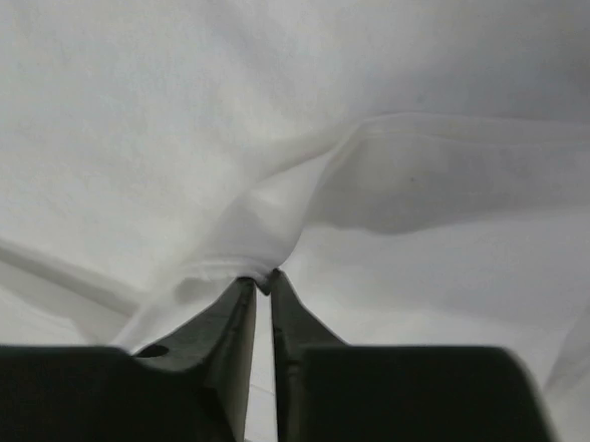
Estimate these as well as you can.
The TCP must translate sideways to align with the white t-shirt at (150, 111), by 1.9 in to the left.
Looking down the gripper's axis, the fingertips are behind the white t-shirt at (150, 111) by 2.3 in.
